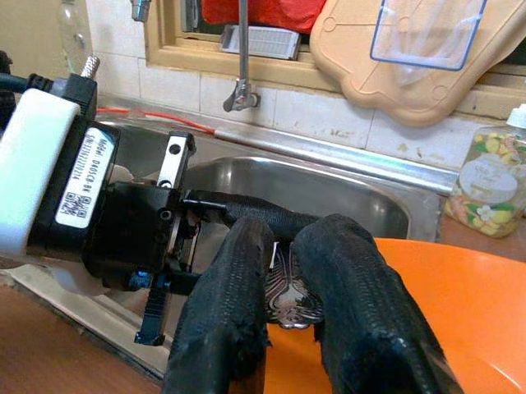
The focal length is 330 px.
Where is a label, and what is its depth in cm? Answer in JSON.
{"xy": [82, 177], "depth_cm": 10.3}
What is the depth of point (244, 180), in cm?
59.3
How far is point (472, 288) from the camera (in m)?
0.238
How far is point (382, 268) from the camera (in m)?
0.068
